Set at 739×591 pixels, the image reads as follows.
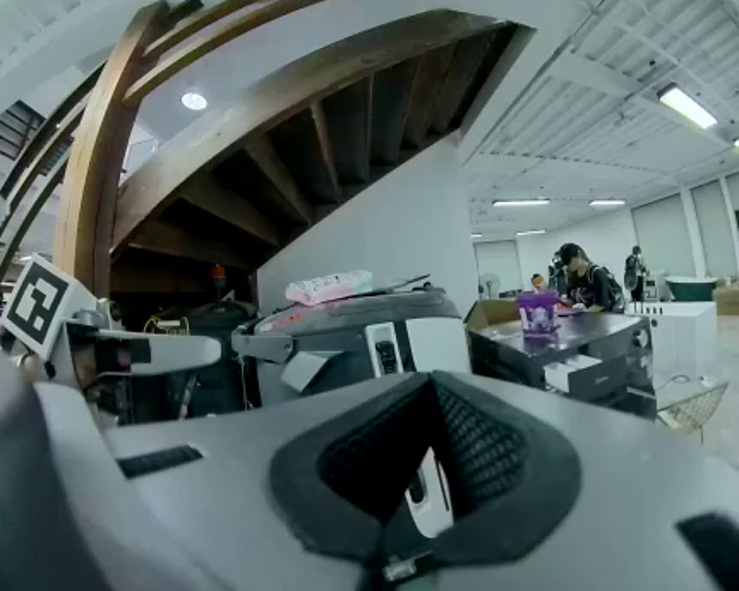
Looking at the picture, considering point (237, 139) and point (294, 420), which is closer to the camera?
point (294, 420)

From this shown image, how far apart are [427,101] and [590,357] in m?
1.623

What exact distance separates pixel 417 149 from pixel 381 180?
423 mm

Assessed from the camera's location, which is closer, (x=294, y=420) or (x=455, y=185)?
(x=294, y=420)

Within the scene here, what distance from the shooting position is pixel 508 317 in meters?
1.683

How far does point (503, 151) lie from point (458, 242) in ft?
5.193

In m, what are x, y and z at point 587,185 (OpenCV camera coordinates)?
(3.687, -1.780, 3.159)

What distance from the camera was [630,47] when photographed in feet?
2.280

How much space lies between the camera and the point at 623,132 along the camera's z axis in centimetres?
170.9

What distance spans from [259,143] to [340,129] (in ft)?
1.564

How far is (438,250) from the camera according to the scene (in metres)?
2.083

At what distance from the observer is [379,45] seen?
0.718 m

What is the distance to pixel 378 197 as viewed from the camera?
1.982m

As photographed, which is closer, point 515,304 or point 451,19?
point 451,19

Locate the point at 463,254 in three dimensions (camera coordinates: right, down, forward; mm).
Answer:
(813, -346, 2125)

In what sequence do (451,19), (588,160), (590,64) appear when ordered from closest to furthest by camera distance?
1. (451,19)
2. (590,64)
3. (588,160)

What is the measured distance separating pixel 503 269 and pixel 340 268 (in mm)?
3918

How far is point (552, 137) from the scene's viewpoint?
2105mm

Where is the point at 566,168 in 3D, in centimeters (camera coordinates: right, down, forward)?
(280.5, -176.9, 272.7)

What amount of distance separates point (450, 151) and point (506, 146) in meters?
1.048

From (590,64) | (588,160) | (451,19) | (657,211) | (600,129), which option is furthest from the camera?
(657,211)

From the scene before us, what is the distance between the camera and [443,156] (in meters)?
2.021

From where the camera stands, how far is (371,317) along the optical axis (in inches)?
28.27
